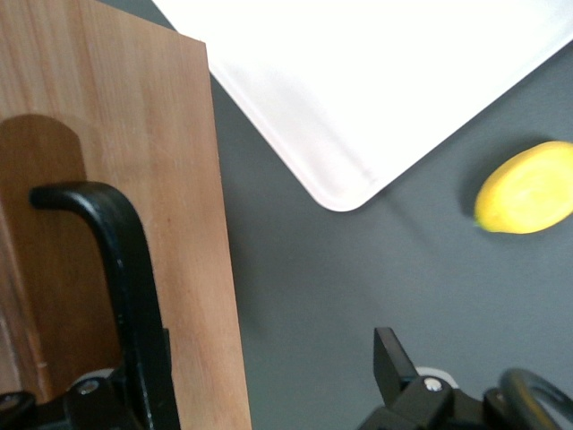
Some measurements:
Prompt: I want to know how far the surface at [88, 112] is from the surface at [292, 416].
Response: 44.3 cm

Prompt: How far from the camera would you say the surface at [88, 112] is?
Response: 13.3 cm

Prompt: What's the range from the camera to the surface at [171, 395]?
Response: 11.8 cm

